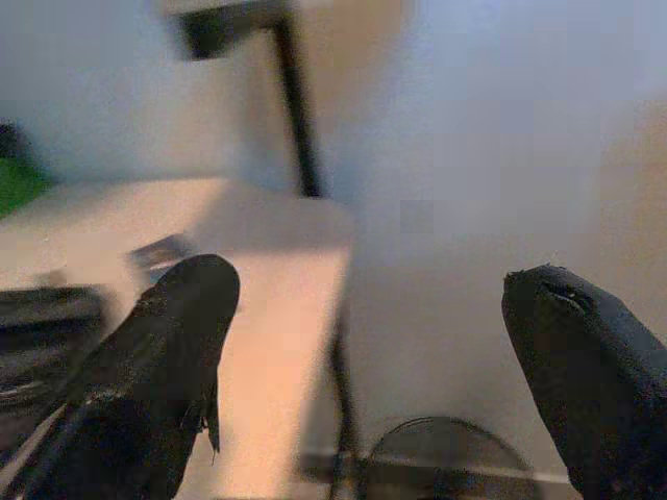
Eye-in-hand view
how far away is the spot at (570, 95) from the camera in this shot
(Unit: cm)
37.6cm

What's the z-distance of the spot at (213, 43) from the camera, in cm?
20.2cm

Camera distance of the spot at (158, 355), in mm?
64mm

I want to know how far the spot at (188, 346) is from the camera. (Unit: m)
0.072m

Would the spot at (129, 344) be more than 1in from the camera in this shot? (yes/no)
Yes

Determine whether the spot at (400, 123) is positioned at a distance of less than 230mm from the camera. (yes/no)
No

